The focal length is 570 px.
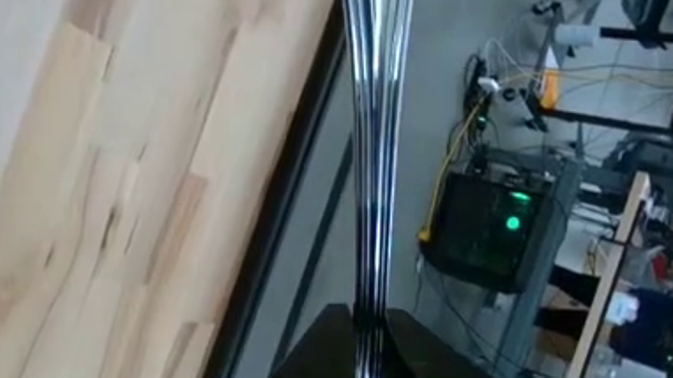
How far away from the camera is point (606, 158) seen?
358.0 cm

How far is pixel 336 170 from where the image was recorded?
218.2cm

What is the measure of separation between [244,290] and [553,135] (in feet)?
11.453

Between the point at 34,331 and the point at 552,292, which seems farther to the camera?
the point at 552,292

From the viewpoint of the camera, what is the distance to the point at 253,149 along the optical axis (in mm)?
485

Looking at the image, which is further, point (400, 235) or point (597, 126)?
point (597, 126)

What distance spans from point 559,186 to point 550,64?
0.946 metres

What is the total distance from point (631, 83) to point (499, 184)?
120.9cm

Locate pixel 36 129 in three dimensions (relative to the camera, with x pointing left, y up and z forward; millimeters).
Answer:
(175, 34, 329)

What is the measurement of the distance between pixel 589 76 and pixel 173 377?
362.1 cm

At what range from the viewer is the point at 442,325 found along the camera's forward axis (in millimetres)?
3478

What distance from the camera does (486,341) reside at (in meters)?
3.306

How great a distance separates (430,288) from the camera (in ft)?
10.574

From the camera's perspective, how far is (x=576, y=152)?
143.42 inches

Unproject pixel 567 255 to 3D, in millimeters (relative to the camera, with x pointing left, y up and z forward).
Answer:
(-1341, -389, 3360)

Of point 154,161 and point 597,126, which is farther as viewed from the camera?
point 597,126

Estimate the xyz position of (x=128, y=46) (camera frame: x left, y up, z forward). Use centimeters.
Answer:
(13.3, 9.0, 36.8)

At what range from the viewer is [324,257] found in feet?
7.382

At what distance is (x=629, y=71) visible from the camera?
3513mm

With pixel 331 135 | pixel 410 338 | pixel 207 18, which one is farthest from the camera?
pixel 331 135

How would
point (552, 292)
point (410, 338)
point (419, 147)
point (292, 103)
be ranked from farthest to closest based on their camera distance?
point (552, 292) > point (419, 147) > point (292, 103) > point (410, 338)

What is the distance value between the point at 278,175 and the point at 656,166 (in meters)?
3.447

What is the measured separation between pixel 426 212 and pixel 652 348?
4.616 feet
